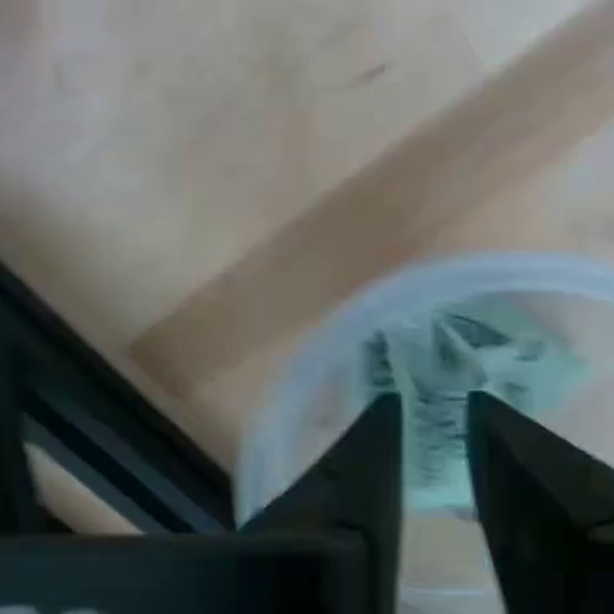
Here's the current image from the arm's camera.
To point right at the pale green sachet at pixel <437, 459>, the image-frame shift for the gripper is down.
The axial distance from the jaws to the pale green sachet at pixel <437, 459> is 0.021 meters.
